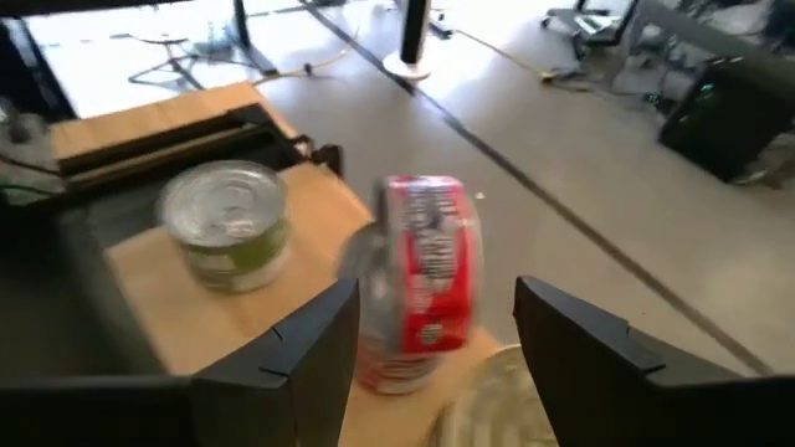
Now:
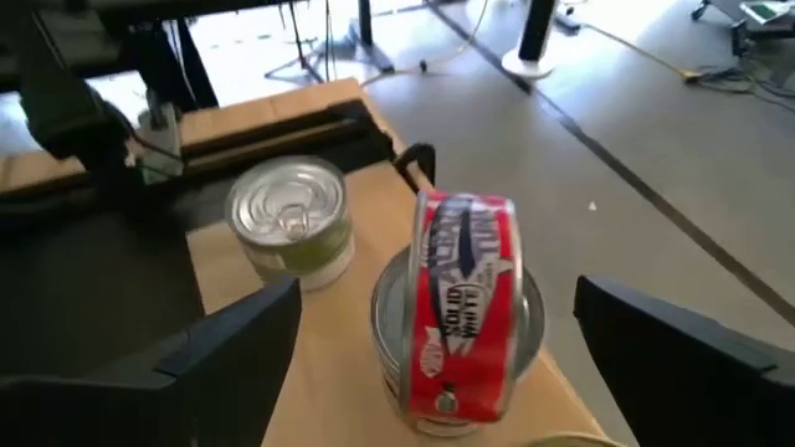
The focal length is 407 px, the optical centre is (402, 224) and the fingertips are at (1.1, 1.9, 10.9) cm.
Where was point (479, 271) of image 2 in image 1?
[445, 229]
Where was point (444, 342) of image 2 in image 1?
[430, 284]
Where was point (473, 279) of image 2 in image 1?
[443, 235]
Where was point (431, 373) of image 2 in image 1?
[422, 310]
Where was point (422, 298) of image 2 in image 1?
[407, 253]
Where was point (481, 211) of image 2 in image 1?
[438, 187]
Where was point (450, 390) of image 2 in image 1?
[435, 322]
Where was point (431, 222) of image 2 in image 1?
[402, 197]
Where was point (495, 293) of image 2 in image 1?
[460, 243]
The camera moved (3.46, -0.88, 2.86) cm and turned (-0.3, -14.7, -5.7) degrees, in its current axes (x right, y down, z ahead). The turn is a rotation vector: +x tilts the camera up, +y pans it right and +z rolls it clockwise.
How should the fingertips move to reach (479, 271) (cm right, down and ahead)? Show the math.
In image 1: (445, 229)
Lens distortion: small
With the camera's turn undone = (445, 229) rotated by (0.3, 14.7, 5.7) degrees = (555, 237)
Shift in x = 555 - 479 = 76 px
Pixels from centre = 555 - 402 = 153 px
Depth = (focal length * move right - pixels from centre * move ahead) / shift = (407 * 3.46 - 153 * 2.86) / 76 = (1408.22 - 437.58) / 76 = 970.64 / 76 = 12.8 cm
Right of the camera = (x - centre x) * depth / focal length = (479 - 402) * 12.8 / 407 = 2.4 cm
Down from the camera = (y - centre y) * depth / focal length = (271 - 224) * 12.8 / 407 = 1.5 cm
From the fingertips = (right, down, depth) - fingertips = (2.4, 1.5, 12.8) - (1.1, 1.9, 10.9) = (1.3, -0.4, 1.9) cm
If I closed now, would that point be between the fingertips? no
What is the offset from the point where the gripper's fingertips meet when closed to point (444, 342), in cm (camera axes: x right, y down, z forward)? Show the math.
In image 1: (430, 284)
Lens distortion: small
With the camera's turn undone = (430, 284) rotated by (0.3, 14.7, 5.7) degrees = (533, 293)
Shift in x = 533 - 444 = 89 px
Pixels from centre = 533 - 402 = 131 px
Depth = (focal length * move right - pixels from centre * move ahead) / shift = (407 * 3.46 - 131 * 2.86) / 89 = (1408.22 - 374.66) / 89 = 1033.56 / 89 = 11.6 cm
Right of the camera = (x - centre x) * depth / focal length = (444 - 402) * 11.6 / 407 = 1.2 cm
Down from the camera = (y - centre y) * depth / focal length = (342 - 224) * 11.6 / 407 = 3.4 cm
From the fingertips = (right, down, depth) - fingertips = (1.2, 3.4, 11.6) - (1.1, 1.9, 10.9) = (0.1, 1.5, 0.7) cm
If I closed now, would that point be between the fingertips? maybe
